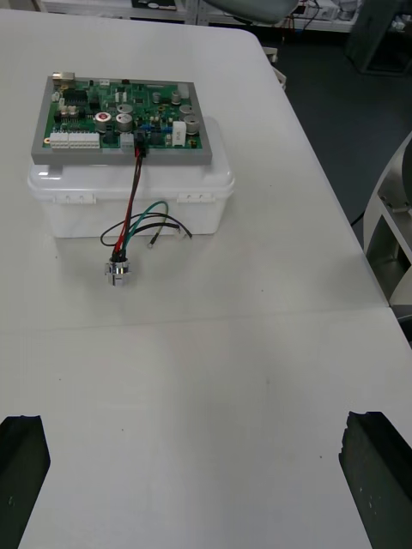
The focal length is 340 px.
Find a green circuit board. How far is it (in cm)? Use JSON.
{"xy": [77, 105], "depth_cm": 40.1}
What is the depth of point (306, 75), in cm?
238.1
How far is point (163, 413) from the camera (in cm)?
36.1
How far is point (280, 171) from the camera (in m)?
0.627
